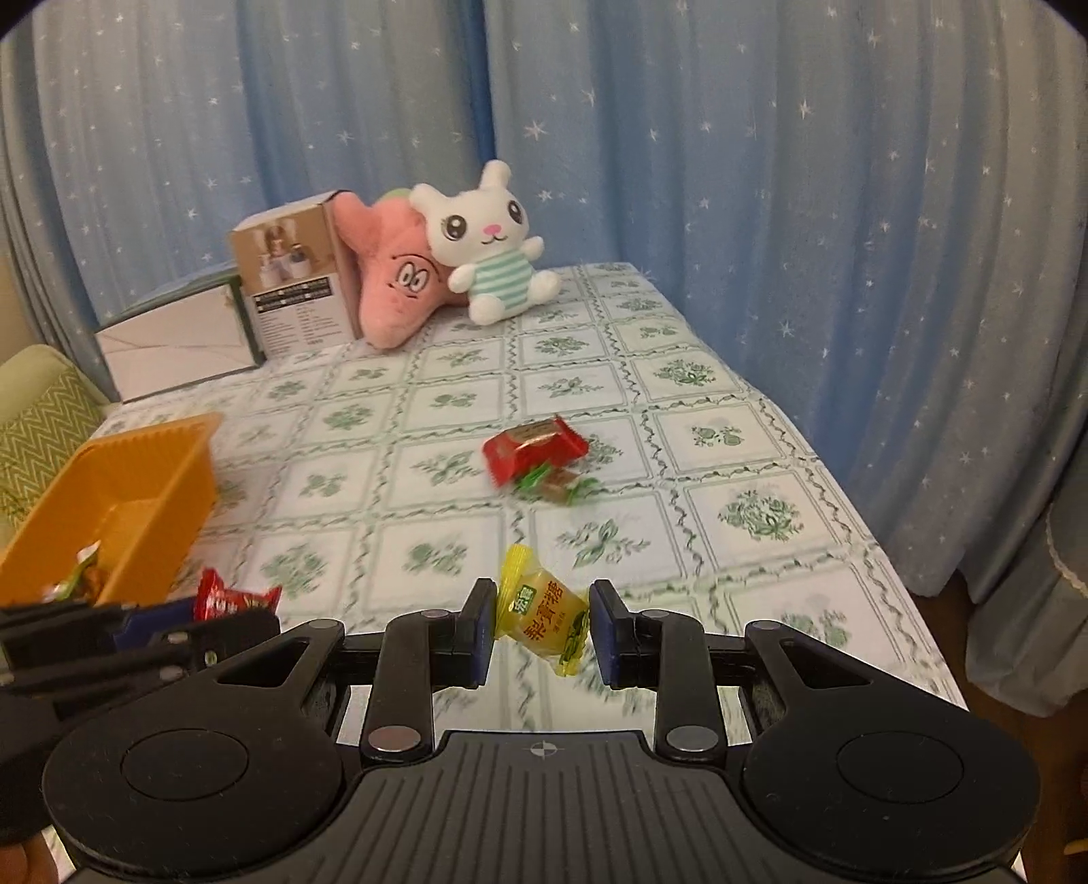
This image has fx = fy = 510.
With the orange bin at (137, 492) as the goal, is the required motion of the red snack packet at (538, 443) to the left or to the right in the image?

left

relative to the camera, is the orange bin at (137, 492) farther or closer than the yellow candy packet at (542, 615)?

farther

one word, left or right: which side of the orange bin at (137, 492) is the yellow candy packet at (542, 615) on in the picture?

right

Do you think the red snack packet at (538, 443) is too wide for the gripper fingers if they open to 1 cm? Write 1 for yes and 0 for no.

1

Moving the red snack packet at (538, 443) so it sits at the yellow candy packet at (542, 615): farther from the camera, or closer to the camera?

closer

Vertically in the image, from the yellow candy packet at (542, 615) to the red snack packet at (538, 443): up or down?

up

